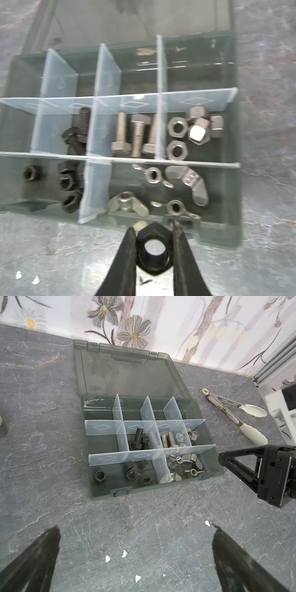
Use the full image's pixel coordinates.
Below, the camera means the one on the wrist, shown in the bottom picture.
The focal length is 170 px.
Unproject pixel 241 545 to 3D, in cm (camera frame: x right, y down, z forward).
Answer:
(20.3, 20.9, 38.1)

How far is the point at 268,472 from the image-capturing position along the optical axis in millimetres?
218

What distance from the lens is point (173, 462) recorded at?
0.391 m

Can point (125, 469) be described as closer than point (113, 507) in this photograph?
No

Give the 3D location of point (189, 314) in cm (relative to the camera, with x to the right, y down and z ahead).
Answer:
(12.0, -36.0, 49.7)

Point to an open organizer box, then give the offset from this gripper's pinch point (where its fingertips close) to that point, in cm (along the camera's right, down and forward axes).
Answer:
(146, 482), offset (0.4, 2.2, 24.2)

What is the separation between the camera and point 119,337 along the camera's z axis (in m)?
0.504

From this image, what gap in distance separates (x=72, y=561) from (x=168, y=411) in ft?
1.148

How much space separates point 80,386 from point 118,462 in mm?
194

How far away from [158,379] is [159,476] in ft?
0.945

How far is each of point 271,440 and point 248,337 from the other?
0.349 metres

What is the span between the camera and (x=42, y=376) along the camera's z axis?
0.359 m

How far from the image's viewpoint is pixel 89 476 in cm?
30.9

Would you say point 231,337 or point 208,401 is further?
point 231,337

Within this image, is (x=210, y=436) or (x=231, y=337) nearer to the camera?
(x=210, y=436)

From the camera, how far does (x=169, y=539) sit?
325 mm

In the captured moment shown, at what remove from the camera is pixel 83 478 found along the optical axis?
307 mm

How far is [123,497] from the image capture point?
0.322 m
